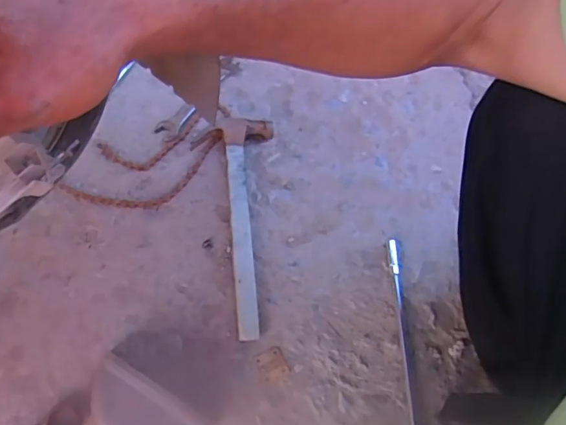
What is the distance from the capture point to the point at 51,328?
0.60 m

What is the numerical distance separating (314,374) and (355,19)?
1.518ft

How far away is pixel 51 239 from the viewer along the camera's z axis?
649 millimetres

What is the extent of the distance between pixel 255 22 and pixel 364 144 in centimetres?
53.9

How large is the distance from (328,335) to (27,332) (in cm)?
39.8

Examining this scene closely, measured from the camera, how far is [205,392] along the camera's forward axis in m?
0.58

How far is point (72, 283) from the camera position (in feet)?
2.07

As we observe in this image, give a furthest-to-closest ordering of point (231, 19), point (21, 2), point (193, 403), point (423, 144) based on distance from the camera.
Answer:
point (423, 144)
point (193, 403)
point (231, 19)
point (21, 2)

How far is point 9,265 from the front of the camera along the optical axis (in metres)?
0.62

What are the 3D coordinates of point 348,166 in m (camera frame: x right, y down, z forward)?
(0.103, -0.072, 0.750)

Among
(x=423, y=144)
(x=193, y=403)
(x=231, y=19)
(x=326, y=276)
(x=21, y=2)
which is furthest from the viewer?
(x=423, y=144)

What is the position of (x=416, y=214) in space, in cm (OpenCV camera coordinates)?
(20.0, 0.3, 72.5)

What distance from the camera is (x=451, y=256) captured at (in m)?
0.71

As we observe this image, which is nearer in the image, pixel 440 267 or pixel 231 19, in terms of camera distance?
pixel 231 19

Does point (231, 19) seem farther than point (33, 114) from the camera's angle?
Yes

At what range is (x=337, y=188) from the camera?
0.73 metres

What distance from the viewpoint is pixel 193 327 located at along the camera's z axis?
0.62 m

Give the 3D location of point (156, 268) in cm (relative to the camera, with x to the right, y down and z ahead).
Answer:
(-17.7, 7.8, 64.9)

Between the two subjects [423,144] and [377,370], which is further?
[423,144]

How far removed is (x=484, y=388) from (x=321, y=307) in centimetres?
23.0

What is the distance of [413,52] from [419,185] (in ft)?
1.48

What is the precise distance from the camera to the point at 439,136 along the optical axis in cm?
78.6

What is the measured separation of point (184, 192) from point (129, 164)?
0.10 metres
